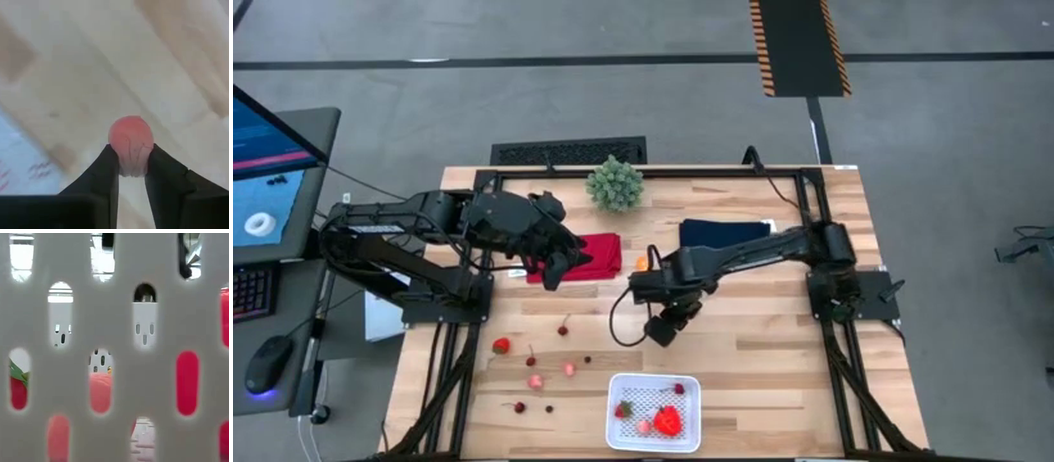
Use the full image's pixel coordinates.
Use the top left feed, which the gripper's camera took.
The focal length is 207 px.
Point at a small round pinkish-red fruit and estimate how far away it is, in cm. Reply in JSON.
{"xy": [130, 141], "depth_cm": 9.8}
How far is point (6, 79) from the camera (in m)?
0.199
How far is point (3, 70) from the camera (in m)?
0.196
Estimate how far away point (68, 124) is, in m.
0.212
